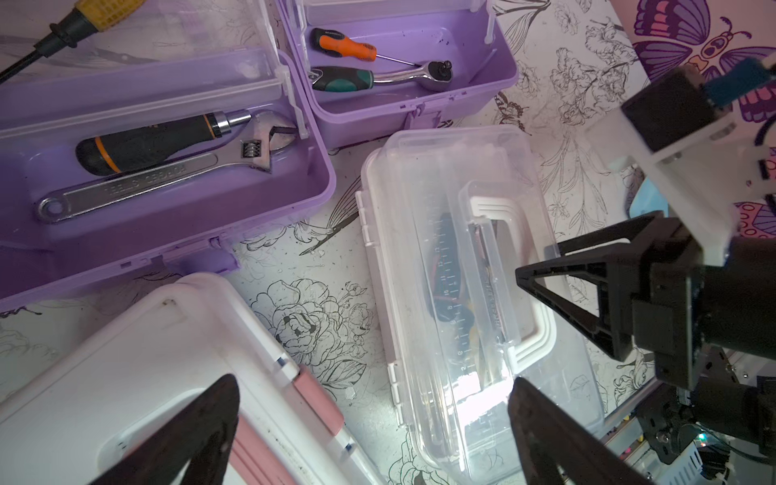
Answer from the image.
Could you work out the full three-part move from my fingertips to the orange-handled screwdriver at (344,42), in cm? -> Relative to the gripper's fingertips, the orange-handled screwdriver at (344,42) is positioned 3.9cm to the left, 13.9cm up and 34.3cm forward.
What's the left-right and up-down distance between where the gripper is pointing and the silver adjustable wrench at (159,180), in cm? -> In the plane perpendicular to the gripper's axis, the tool must move to align with the silver adjustable wrench at (159,180) by 22.0cm to the left and 1.2cm up.
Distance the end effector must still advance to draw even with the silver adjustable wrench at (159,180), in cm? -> Along the tool axis, the silver adjustable wrench at (159,180) sits beyond the tool tip by 20.9cm.
